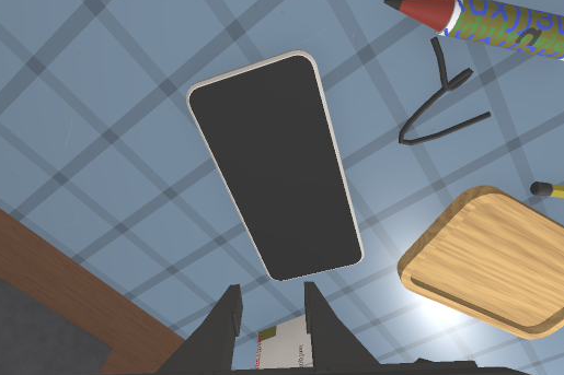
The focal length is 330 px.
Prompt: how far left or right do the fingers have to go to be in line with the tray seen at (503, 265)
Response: Maybe 165 mm to the right.

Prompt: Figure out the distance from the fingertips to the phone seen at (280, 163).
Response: Close to 76 mm.

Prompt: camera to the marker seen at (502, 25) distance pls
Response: Around 146 mm.

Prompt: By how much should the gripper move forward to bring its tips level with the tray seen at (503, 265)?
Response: Estimated 75 mm.

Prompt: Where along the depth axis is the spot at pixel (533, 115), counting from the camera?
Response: 185 mm from the camera.

